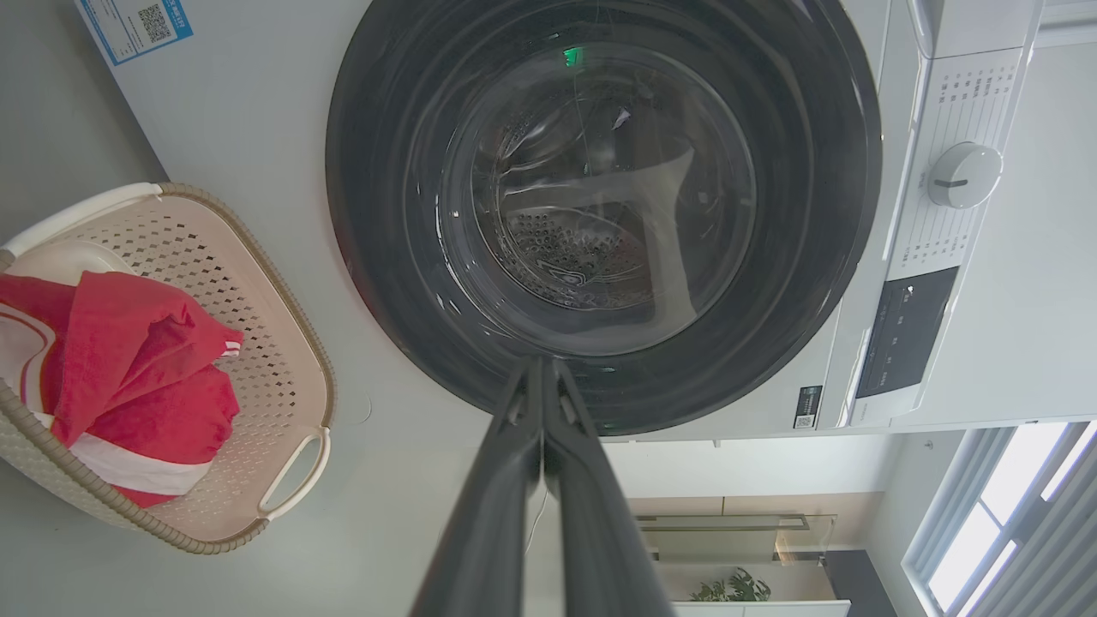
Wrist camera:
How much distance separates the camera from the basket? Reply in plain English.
It's about 17.3 inches away.
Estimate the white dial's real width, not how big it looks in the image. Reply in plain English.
Close to 1.9 inches.
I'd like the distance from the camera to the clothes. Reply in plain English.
About 11.7 inches.
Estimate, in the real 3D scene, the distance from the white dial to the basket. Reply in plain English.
About 24.7 inches apart.
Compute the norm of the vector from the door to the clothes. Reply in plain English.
Roughly 8.4 inches in a straight line.
